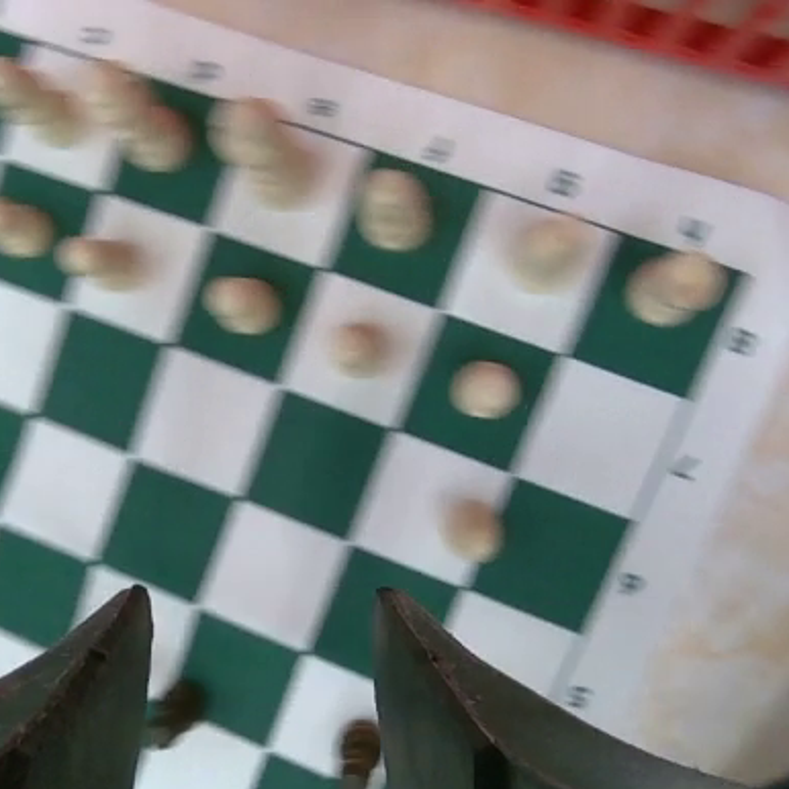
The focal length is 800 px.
The dark brown pawn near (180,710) would linger in the frame longest under a pan in which direction, right or left?
left
Going by the picture, should the dark brown pawn be shifted left or right to make it less off-centre?
right
